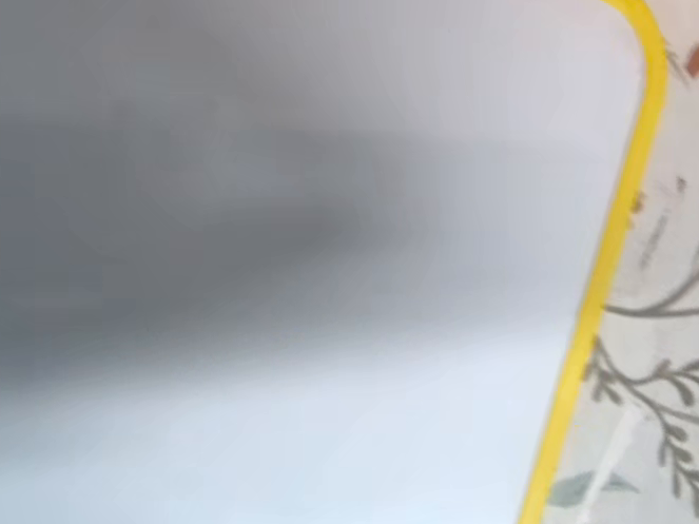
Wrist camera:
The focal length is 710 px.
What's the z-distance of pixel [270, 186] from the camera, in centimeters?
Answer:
14.4cm.
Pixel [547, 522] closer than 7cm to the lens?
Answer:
No.
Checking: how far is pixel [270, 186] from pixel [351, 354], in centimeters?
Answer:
3.8cm.
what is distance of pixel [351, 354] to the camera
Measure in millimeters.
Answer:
154mm.
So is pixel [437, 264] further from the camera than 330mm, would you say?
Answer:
No.
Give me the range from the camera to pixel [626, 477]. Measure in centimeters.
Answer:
17.5cm.
